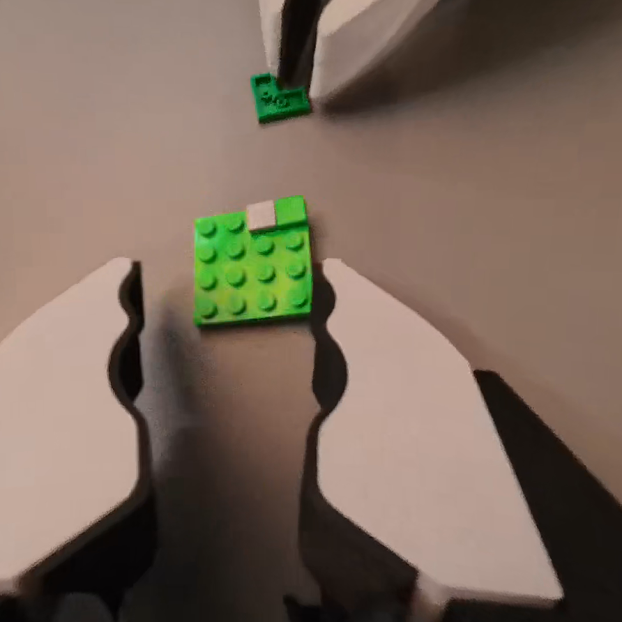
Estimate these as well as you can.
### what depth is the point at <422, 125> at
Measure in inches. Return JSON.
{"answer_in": 7}

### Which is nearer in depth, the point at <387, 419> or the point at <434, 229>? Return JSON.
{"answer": "point at <387, 419>"}

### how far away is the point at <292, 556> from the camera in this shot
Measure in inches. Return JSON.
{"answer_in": 5}

